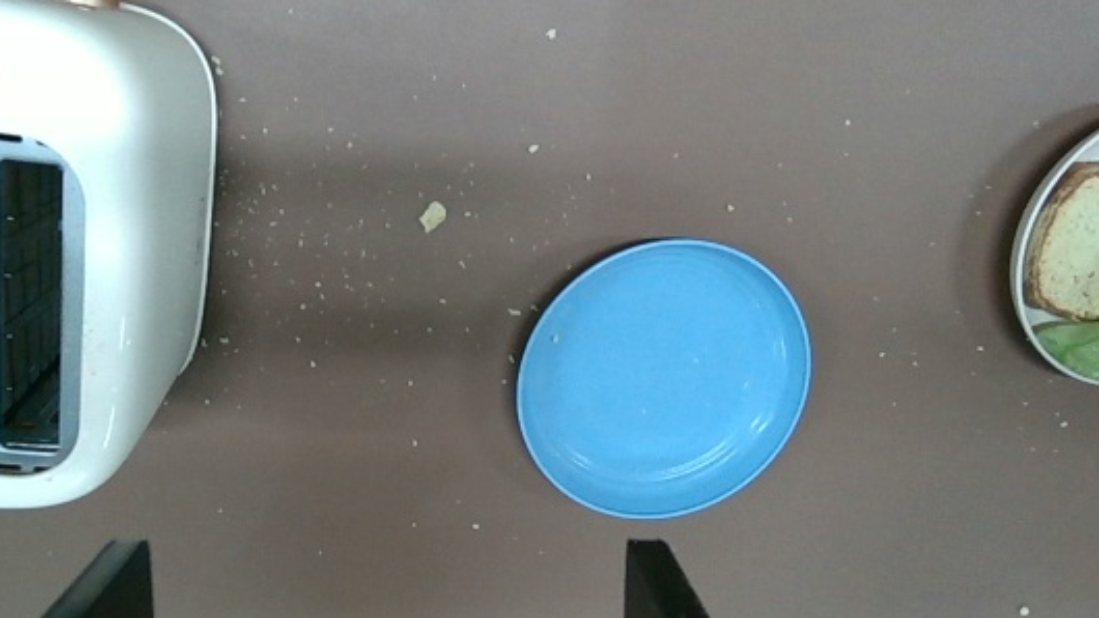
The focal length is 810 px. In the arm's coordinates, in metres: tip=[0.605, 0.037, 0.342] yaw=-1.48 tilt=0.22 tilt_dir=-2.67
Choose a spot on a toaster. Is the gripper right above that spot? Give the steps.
Toaster: pixel (115, 142)
Spot straight below the gripper: (378, 195)
Offset right in the image ≈ -0.104 m
Offset up in the image ≈ 0.061 m
Image right, in the arm's axes = (cos(yaw), sin(yaw)) = (cos(-1.48), sin(-1.48)) = (0.091, -0.996)
Image up, in the arm's axes = (-sin(yaw), cos(yaw)) = (0.996, 0.091)
Move = offset right × image right + offset up × image up = -0.104 × (0.091, -0.996) + 0.061 × (0.996, 0.091) = (0.051, 0.109) m
Target = tip + move = (0.605, 0.037) + (0.051, 0.109) = (0.656, 0.146) m
Distance to move = √(0.051² + 0.109²) = 0.120 m
Lined up (within 0.02 m)? 0.120 ≥ 0.02, so no
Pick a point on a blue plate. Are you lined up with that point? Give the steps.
Blue plate: pixel (664, 376)
Spot straight below the gripper: (378, 195)
Offset right in the image ≈ 0.187 m
Offset up in the image ≈ -0.130 m
Image right, in the arm's axes = (cos(yaw), sin(yaw)) = (cos(-1.48), sin(-1.48)) = (0.091, -0.996)
Image up, in the arm's axes = (-sin(yaw), cos(yaw)) = (0.996, 0.091)
Move = offset right × image right + offset up × image up = 0.187 × (0.091, -0.996) + (-0.130) × (0.996, 0.091) = (-0.112, -0.198) m
Target = tip + move = (0.605, 0.037) + (-0.112, -0.198) = (0.493, -0.161) m
Distance to move = √((-0.112)² + (-0.198)²) = 0.227 m
Lined up (within 0.02 m)? 0.227 ≥ 0.02, so no
